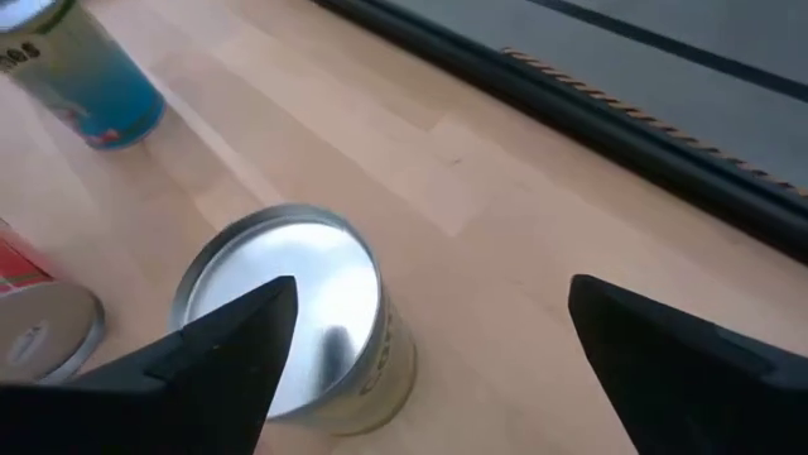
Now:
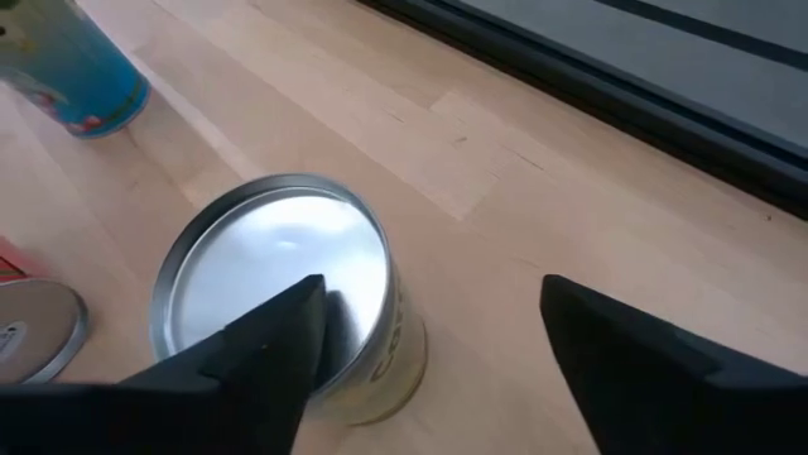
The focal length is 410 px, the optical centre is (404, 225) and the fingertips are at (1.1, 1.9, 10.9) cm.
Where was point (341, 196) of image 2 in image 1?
[336, 224]
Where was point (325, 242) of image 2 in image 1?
[324, 264]
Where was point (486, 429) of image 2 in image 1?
[474, 438]
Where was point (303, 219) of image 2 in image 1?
[306, 244]
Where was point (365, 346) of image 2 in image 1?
[355, 364]
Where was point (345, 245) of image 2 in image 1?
[341, 268]
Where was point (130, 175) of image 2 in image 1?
[146, 187]
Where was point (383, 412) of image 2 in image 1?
[371, 424]
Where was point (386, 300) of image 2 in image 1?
[377, 320]
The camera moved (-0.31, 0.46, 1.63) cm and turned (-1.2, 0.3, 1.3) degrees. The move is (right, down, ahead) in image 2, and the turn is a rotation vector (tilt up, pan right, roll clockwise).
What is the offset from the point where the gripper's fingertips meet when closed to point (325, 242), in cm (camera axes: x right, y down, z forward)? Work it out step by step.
In image 1: (324, 264)
Lens distortion: small, but the point shifts too little to triangulate reliably
Depth by eye ≈ 11.6 cm
Right of the camera = (x − centre x) × depth ÷ focal length = (325 − 404) × 11.6 ÷ 410 = -2.2 cm
Down from the camera = (y − centre y) × depth ÷ focal length = (242 − 225) × 11.6 ÷ 410 = 0.5 cm
From the fingertips = (right, down, depth) − fingertips = (-2.2, 0.5, 11.6) − (1.1, 1.9, 10.9) = (-3.3, -1.4, 0.7) cm
Is that point where the fingertips would close? maybe
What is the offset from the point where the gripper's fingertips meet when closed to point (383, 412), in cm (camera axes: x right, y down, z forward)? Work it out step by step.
In image 1: (371, 424)
Lens distortion: small
Without the rotation = (371, 424) rotated by (1.2, -0.3, -1.3) degrees = (374, 414)
Shift in x = 374 − 383 = -9 px, too small to triangulate
Depth by eye ≈ 16.6 cm
Right of the camera = (x − centre x) × depth ÷ focal length = (383 − 404) × 16.6 ÷ 410 = -0.9 cm
Down from the camera = (y − centre y) × depth ÷ focal length = (412 − 225) × 16.6 ÷ 410 = 7.6 cm
From the fingertips = (right, down, depth) − fingertips = (-0.9, 7.6, 16.6) − (1.1, 1.9, 10.9) = (-2.0, 5.7, 5.7) cm
Is that point where the fingertips would close? no
